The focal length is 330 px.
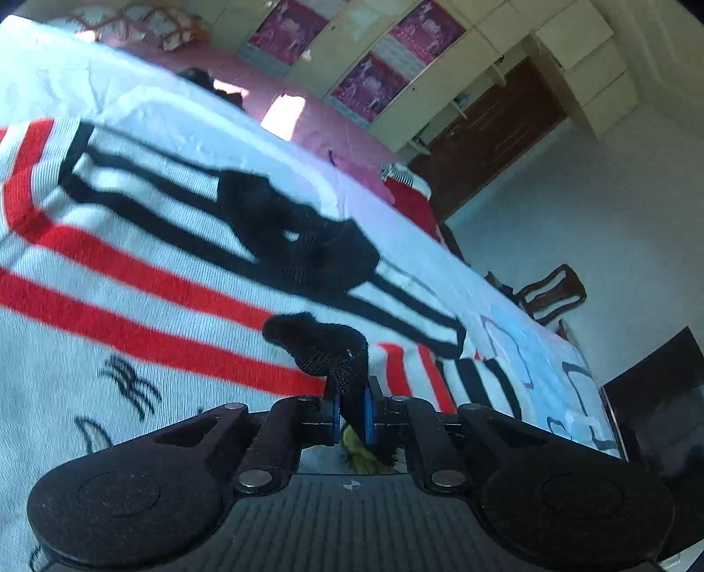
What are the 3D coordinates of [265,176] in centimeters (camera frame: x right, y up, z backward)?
(-6.9, 10.0, -23.7)

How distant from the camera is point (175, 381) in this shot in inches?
4.58

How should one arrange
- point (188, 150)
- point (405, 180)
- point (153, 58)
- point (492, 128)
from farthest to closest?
point (492, 128) → point (405, 180) → point (153, 58) → point (188, 150)

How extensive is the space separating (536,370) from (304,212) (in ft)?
1.356

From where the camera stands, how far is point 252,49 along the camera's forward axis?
173.3 centimetres

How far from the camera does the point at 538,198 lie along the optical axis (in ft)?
8.837

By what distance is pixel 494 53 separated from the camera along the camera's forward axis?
1.788m

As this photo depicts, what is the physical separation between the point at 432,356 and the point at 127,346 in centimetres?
21.7

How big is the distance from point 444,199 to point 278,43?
2.287 meters

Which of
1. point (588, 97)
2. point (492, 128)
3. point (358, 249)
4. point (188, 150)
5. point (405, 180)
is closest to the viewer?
point (188, 150)

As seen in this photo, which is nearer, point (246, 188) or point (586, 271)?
point (246, 188)

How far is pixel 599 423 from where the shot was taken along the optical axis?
55.1cm

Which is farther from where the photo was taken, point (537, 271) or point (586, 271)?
point (537, 271)

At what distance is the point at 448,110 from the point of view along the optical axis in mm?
2518

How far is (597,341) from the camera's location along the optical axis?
1.886 metres

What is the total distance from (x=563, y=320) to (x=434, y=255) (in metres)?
2.192

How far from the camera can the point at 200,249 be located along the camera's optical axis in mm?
165

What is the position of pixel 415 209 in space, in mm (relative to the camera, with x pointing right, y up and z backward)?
(245, 378, -1271)

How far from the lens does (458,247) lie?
3.392 m

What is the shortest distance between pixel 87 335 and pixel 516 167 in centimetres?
371.2

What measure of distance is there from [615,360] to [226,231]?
97.52 inches

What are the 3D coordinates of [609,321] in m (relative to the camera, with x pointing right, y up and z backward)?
(1.848, -0.129, -1.856)
